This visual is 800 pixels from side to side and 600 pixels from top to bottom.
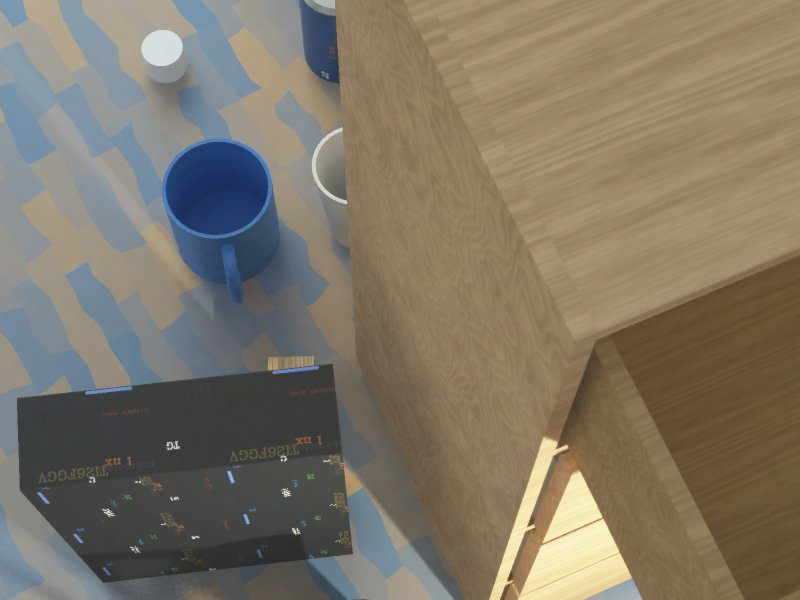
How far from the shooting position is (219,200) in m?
1.340

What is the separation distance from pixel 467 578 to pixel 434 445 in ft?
0.501

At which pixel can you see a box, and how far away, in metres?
(190, 472), 0.956 metres

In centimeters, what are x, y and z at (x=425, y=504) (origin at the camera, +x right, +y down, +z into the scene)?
(2.0, 16.0, 122.8)

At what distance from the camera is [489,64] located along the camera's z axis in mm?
627

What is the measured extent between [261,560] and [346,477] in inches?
3.82

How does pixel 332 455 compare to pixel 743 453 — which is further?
pixel 332 455

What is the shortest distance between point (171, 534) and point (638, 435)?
1.837 feet

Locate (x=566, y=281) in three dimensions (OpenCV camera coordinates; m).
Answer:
(0.063, -0.007, 0.593)

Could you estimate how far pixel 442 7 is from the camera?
636 mm

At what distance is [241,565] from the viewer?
1.226 metres

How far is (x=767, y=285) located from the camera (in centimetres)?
77.0

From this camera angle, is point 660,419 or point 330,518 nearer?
point 660,419

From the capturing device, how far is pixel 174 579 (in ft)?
4.030

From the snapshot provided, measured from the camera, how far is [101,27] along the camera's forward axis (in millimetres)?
1404

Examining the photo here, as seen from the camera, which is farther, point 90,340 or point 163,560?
point 90,340

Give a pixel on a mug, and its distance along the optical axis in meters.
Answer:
(219, 205), 1.338 meters

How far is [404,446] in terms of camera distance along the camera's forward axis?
121.3 centimetres

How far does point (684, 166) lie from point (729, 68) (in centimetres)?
4.8
